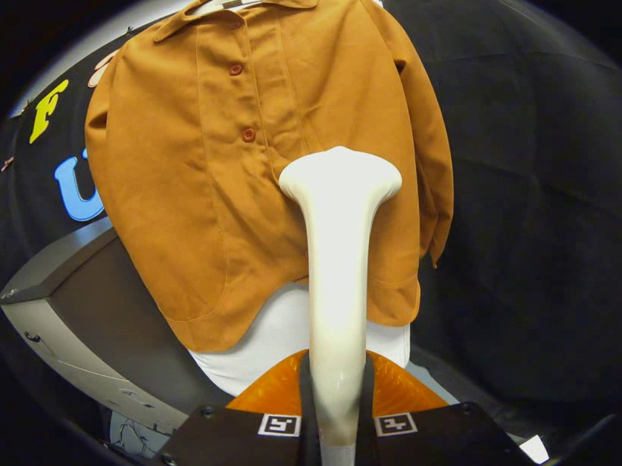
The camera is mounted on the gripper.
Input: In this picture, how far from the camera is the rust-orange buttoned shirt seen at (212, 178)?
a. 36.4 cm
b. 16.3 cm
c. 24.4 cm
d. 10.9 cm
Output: c
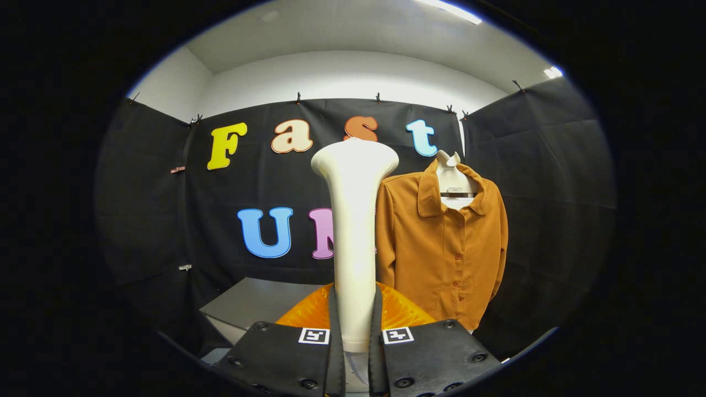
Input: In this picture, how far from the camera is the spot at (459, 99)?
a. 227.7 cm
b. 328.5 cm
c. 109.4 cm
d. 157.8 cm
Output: c
